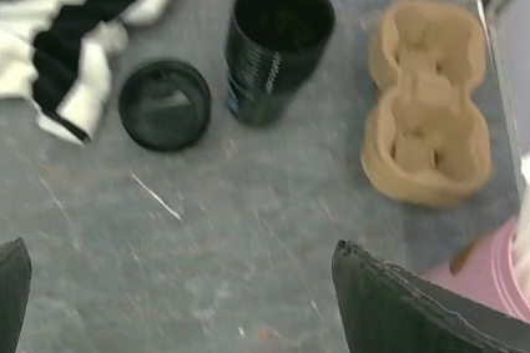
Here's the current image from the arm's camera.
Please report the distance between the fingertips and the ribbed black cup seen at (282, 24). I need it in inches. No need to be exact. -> 16 inches from the fingertips.
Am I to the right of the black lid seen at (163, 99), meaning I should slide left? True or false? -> True.
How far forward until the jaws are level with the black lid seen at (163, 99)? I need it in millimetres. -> Roughly 340 millimetres ahead of the tips.
